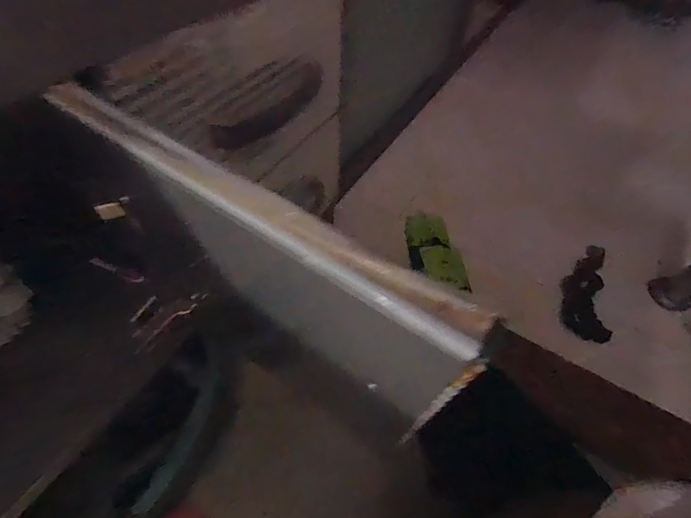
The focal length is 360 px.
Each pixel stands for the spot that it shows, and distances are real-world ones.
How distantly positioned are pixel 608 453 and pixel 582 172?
0.766 metres

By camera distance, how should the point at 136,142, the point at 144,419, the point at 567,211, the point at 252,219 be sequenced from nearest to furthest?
the point at 252,219 < the point at 136,142 < the point at 144,419 < the point at 567,211

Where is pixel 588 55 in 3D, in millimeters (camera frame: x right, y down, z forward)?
(650, -543, 951)

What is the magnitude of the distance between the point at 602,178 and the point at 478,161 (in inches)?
13.50

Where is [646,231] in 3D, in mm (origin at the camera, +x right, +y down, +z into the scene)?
(839, -76, 999)

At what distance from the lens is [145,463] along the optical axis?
0.506 m

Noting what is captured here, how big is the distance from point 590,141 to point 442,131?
16.28 inches

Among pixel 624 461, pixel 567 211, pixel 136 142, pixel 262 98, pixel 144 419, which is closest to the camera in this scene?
pixel 136 142

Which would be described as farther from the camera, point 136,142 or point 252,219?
point 136,142

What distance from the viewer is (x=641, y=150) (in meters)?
0.932

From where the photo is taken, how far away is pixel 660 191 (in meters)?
0.927

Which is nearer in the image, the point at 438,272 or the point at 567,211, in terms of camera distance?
the point at 438,272

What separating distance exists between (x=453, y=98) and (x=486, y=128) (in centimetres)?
14.2

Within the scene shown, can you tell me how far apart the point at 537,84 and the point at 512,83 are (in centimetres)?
6.8

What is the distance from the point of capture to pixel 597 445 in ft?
2.223

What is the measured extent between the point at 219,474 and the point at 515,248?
37.49 inches

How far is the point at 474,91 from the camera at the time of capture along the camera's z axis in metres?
1.131

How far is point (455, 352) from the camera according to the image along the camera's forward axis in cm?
11.2

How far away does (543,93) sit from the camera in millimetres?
1068

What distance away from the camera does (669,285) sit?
0.834 meters

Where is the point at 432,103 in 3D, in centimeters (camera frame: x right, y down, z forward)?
(28.7, -51.0, 116.9)

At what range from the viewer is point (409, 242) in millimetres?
976

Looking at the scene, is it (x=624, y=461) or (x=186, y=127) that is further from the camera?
(x=624, y=461)
